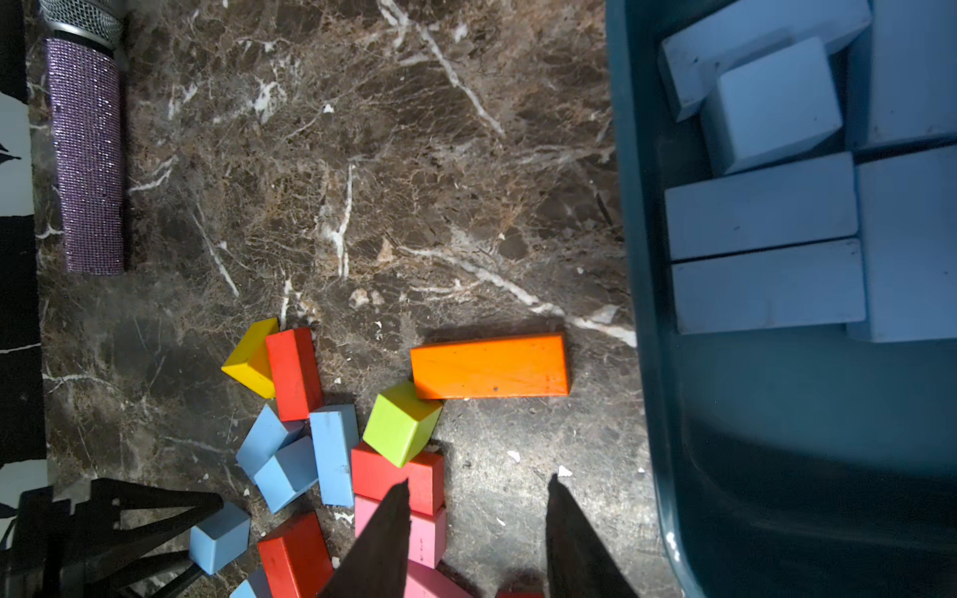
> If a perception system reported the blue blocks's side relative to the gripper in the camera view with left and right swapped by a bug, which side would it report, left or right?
left
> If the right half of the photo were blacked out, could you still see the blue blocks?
no
